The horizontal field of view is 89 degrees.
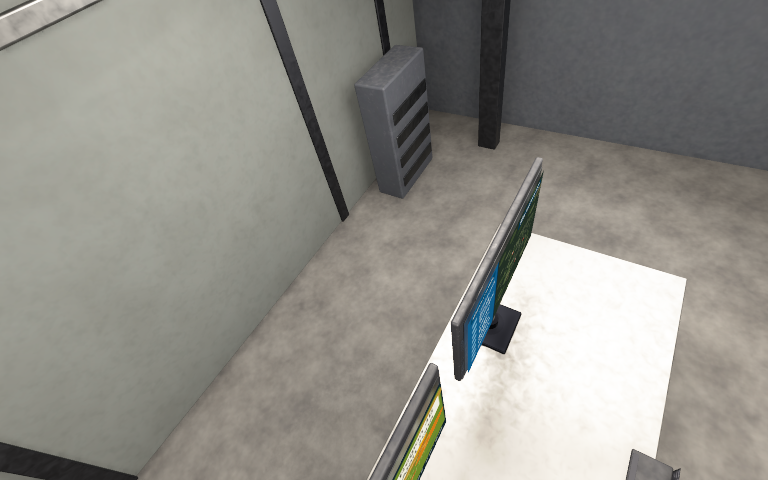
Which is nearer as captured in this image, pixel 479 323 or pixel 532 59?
pixel 479 323

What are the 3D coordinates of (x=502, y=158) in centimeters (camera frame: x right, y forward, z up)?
(127.5, 418.0, 87.7)

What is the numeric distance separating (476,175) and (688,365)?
2.374 m

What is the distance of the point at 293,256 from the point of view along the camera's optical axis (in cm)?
347.2

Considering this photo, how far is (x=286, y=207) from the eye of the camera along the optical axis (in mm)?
3192

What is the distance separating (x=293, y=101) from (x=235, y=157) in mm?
645

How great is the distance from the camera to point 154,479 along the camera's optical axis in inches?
106.59

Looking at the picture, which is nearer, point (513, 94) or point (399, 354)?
point (399, 354)

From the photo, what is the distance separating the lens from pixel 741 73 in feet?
10.165

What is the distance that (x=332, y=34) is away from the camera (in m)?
3.026

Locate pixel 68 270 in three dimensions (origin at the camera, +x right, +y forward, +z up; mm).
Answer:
(-1588, 1954, -153)

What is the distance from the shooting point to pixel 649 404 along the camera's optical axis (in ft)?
6.071

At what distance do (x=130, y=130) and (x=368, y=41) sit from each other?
7.220ft

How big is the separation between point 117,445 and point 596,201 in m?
4.210

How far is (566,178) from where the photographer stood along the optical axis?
3.846 m

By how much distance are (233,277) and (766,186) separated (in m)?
4.572

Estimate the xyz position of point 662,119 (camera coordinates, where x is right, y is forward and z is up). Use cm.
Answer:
(261.4, 364.5, 113.1)

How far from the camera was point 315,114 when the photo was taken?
10.312ft

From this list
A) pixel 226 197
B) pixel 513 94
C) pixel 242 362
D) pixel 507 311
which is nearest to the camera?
pixel 507 311

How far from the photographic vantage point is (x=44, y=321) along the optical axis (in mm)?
1933

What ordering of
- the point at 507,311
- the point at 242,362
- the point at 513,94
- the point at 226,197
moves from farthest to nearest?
the point at 513,94
the point at 242,362
the point at 226,197
the point at 507,311

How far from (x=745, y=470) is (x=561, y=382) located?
1322mm

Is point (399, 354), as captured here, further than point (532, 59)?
No
